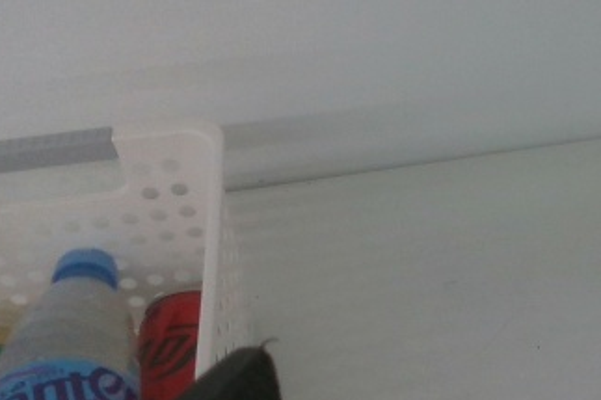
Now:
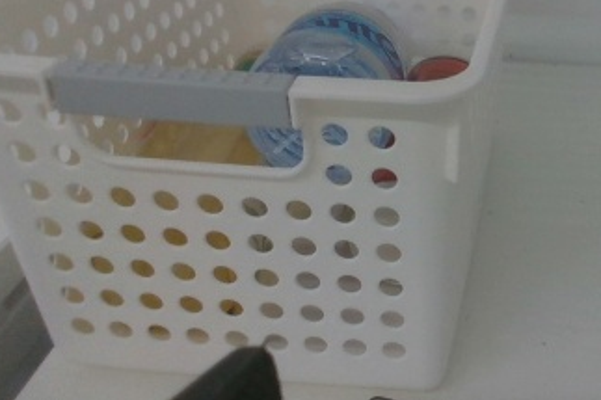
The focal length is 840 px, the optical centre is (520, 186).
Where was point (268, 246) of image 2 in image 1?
out of view
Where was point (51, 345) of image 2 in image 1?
out of view
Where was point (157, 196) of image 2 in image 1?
out of view
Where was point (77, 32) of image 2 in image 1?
out of view
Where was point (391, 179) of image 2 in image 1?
out of view
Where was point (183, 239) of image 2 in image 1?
out of view
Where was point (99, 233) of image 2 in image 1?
out of view
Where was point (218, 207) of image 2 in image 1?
out of view
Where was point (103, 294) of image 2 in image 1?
out of view
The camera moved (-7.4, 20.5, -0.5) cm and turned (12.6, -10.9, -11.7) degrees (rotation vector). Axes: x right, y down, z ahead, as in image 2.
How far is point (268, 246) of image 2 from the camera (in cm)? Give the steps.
Match in image 1: out of view, so can't triangulate
Depth ≈ 29.7 cm
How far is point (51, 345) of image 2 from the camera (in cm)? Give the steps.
Match in image 1: out of view, so can't triangulate
Depth ≈ 37.5 cm
